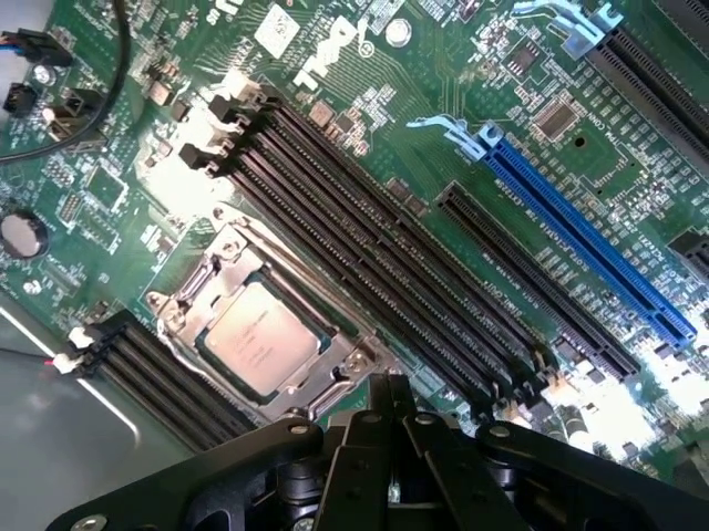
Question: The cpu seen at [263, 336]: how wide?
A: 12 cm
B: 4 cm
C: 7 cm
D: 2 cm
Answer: B

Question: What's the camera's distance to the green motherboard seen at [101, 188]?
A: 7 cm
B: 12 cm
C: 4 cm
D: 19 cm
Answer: D

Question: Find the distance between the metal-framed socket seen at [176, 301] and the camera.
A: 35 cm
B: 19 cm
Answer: B

